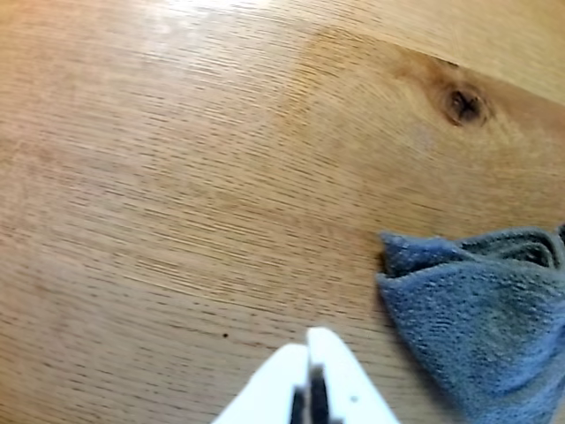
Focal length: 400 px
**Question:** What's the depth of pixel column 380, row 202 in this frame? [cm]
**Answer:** 13 centimeters.

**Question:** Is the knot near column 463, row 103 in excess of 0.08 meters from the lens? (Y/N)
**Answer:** Y.

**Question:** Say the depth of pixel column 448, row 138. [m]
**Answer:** 0.14 meters.

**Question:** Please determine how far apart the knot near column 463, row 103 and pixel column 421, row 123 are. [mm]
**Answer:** 23 millimeters.

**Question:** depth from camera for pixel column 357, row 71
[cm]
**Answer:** 14 centimeters.

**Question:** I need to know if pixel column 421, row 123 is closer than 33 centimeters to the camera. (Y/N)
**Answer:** Y.

